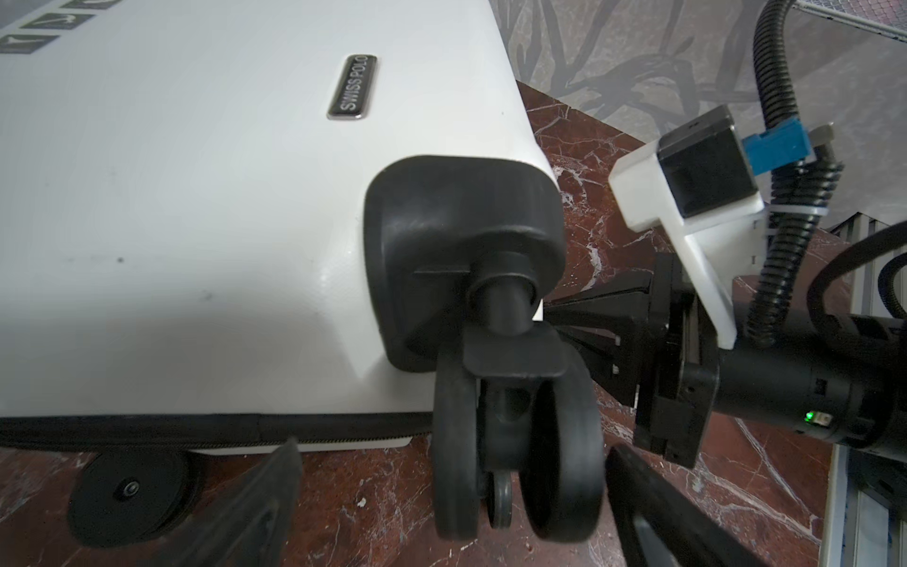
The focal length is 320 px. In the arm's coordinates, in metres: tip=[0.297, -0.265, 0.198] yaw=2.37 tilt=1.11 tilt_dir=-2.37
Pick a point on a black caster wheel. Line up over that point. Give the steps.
Black caster wheel: at (133, 494)
Going straight down, the gripper lands at: (449, 466)
Offset right in the picture ≈ -0.202 m
Offset up in the picture ≈ 0.008 m, after correcting for the viewing angle (in raw pixels, the point is below the landing spot)
Picture right, in the arm's axes = (cos(yaw), sin(yaw)) = (cos(2.37), sin(2.37)) = (-0.717, 0.697)
Picture up, in the arm's axes = (-sin(yaw), cos(yaw)) = (-0.697, -0.717)
Move = offset right × picture right + offset up × picture up = -0.202 × (-0.717, 0.697) + 0.008 × (-0.697, -0.717) = (0.139, -0.147) m
Target = tip + move = (0.297, -0.265) + (0.139, -0.147) = (0.436, -0.412) m
Distance to move = √(0.139² + (-0.147)²) = 0.202 m
Lined up to begin with (within 0.02 m)? 0.202 ≥ 0.02, so no
